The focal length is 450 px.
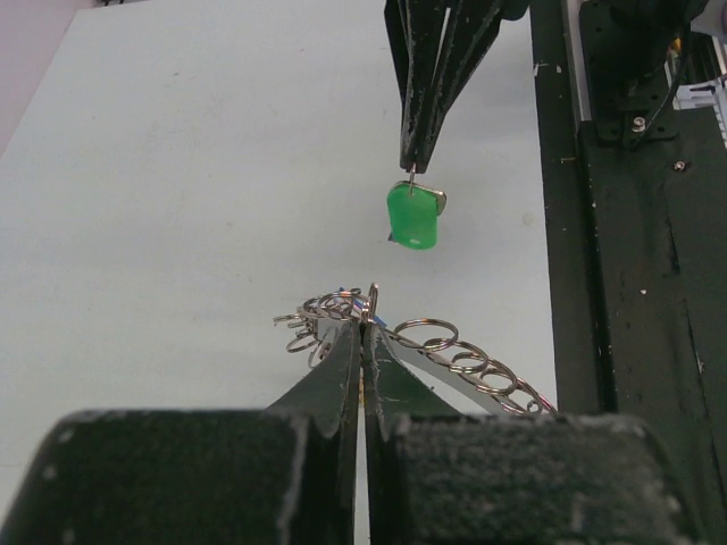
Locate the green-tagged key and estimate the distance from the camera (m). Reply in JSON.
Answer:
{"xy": [411, 216], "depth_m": 0.191}

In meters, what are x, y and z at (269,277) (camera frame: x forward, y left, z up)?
(0.444, 0.098, -0.002)

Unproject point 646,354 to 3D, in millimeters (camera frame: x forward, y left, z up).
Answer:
(348, -222, -63)

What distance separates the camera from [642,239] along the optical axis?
0.39m

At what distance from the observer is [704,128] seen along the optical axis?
41.8cm

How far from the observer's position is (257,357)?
412 millimetres

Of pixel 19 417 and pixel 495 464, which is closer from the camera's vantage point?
pixel 495 464

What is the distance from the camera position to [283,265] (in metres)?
0.45

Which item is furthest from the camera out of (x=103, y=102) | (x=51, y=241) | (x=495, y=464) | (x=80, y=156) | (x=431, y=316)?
(x=103, y=102)

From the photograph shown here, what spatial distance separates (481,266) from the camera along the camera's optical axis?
408 millimetres

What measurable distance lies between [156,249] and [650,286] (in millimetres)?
487

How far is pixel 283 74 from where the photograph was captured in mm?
566

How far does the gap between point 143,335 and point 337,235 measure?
0.724 feet

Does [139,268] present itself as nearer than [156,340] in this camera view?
No

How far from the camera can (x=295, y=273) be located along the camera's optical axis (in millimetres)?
441

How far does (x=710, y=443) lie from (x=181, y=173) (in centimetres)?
57.0

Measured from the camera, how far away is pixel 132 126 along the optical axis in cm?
57.9

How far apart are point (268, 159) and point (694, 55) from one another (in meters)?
0.47
